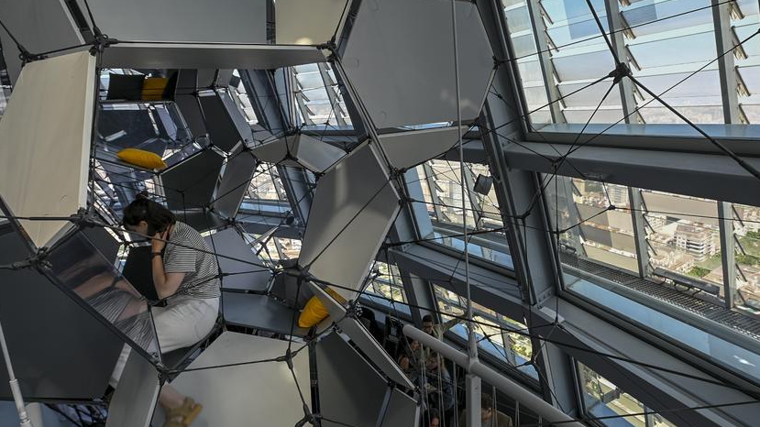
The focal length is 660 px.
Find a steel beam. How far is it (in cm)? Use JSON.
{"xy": [649, 170], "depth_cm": 434.2}
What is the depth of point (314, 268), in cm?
353.5
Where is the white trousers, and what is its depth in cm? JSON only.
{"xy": [176, 327], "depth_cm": 327.5}
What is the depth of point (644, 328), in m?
5.397
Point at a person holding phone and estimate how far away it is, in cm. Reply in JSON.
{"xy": [180, 296], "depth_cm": 341.7}
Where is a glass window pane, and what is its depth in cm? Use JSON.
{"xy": [642, 23], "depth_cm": 454.7}
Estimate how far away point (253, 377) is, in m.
3.555
